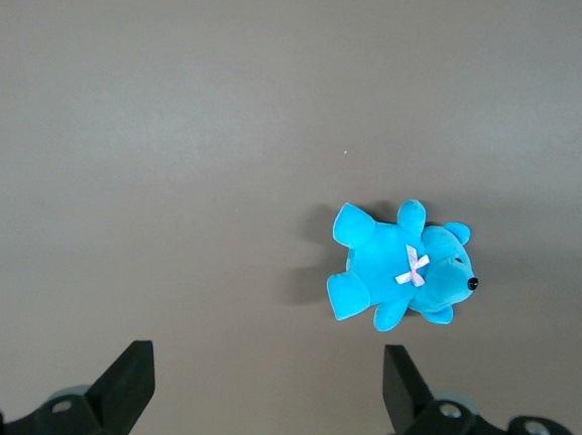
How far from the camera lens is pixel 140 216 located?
1.818 ft

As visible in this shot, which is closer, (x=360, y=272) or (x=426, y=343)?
(x=360, y=272)

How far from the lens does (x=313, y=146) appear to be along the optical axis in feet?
1.738

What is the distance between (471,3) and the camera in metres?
0.493

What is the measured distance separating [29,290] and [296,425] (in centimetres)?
44.8

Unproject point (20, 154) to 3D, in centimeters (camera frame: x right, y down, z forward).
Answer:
(-38.0, -8.8, 54.9)

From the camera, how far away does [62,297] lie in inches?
22.74

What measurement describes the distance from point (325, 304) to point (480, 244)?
0.775 feet

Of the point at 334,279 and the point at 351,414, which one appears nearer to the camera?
the point at 334,279

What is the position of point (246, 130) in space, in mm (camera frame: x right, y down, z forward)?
(-60, -118, 531)

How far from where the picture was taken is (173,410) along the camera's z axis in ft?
1.973

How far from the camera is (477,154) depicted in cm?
51.9

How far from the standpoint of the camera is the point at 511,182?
52.3 cm

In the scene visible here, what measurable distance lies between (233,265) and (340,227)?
16.5 cm

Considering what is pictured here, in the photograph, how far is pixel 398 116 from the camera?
51.8cm

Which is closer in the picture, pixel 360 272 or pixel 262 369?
pixel 360 272

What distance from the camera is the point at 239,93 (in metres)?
0.524

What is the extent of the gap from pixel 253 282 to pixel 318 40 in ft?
1.116

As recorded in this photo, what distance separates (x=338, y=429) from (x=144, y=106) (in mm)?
551

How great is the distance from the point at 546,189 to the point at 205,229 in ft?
1.540

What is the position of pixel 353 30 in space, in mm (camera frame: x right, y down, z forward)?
(81, -242, 505)
